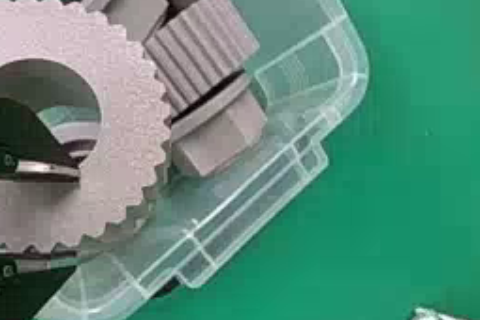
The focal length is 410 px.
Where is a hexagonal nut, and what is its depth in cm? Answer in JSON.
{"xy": [213, 145], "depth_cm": 30.7}
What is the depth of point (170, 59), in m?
0.276
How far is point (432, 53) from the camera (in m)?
0.506
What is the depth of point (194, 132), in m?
0.300
